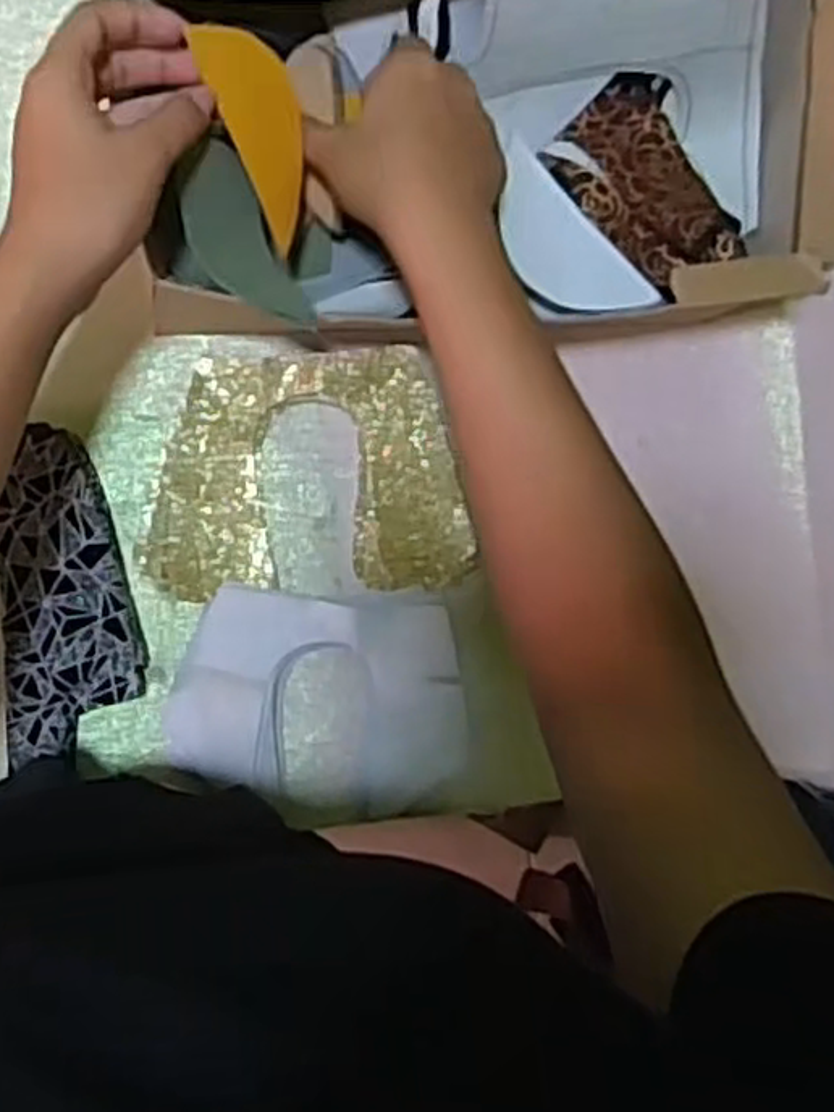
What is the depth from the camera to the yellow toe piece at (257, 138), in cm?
47.6
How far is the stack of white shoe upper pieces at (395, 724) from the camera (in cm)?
58.2
